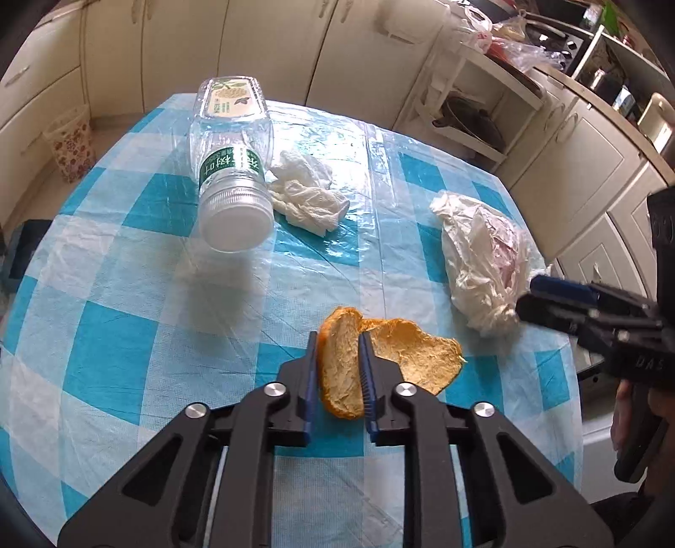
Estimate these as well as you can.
Quick one: depth of the point at (153, 100)? In cm, please.
Answer: 70.4 centimeters
Which object lies further away from the lens, the point at (380, 331) or the point at (268, 184)?
Answer: the point at (268, 184)
If you stretched a string from the point at (412, 64) straight to the point at (153, 100), how long would it be? In cm, please.
Answer: 104.3 centimeters
Could you estimate how far the point at (392, 450) is from the camera? In cm, please.
Answer: 10.9 centimeters
